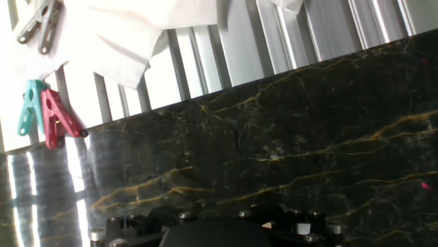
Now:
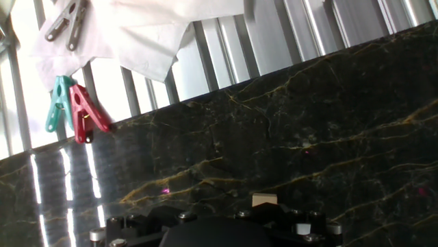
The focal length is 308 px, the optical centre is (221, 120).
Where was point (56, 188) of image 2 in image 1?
[28, 191]
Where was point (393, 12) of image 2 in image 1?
[366, 26]
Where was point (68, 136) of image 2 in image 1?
[40, 140]
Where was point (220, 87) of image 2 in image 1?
[192, 96]
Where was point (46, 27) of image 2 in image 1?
[19, 28]
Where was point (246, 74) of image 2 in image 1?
[218, 84]
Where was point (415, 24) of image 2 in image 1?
[386, 40]
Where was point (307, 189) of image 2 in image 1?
[273, 201]
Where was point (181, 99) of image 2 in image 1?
[152, 107]
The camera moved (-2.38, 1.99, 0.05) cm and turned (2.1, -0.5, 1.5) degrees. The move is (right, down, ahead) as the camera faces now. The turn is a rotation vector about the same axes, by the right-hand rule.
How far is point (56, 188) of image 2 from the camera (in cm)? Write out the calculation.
In image 1: (28, 191)
Lens distortion: small
Without the rotation = (28, 191) rotated by (-2.1, 0.5, -1.5) degrees = (32, 208)
Disparity in x = 32 - 56 = -24 px
Pixels from centre = 32 - 221 = -189 px
Depth = (focal length * move right - pixels from centre * move ahead) / disparity = (308 * (-2.38) - (-189) * 0.05) / (-24) = (-733.04 - (-9.45)) / (-24) = -723.59 / (-24) = 30.1 cm
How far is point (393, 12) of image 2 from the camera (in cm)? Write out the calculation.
In image 1: (366, 26)
Lens distortion: small
Without the rotation = (366, 26) rotated by (-2.1, 0.5, -1.5) degrees = (365, 34)
Disparity in x = 365 - 393 = -28 px
Pixels from centre = 365 - 221 = 144 px
Depth = (focal length * move right - pixels from centre * move ahead) / disparity = (308 * (-2.38) - 144 * 0.05) / (-28) = (-733.04 - 7.2) / (-28) = -740.24 / (-28) = 26.4 cm
